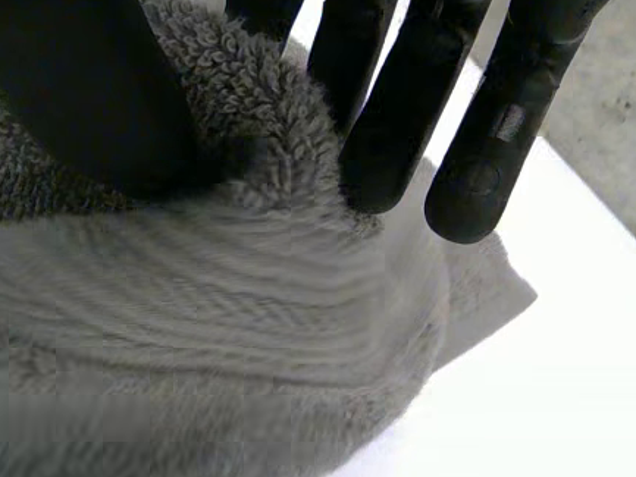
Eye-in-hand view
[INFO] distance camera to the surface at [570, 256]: 17.5 in
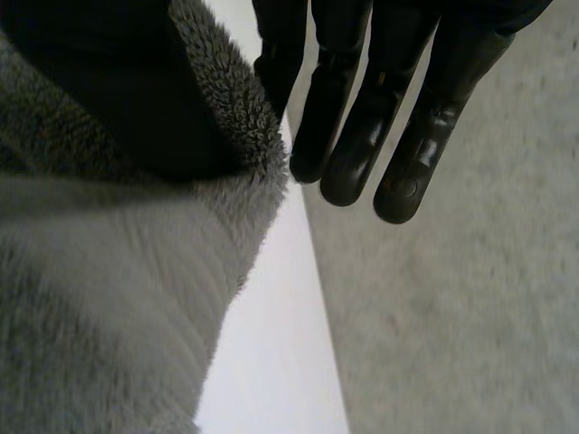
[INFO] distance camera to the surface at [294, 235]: 22.1 in
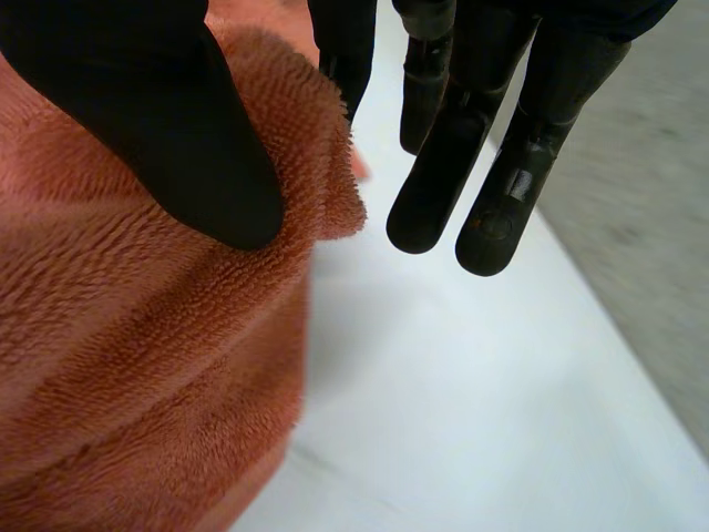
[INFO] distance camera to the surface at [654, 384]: 20.9 in
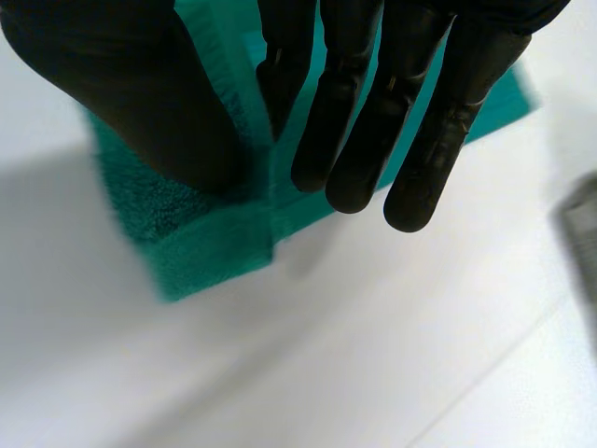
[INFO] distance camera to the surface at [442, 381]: 9.0 in
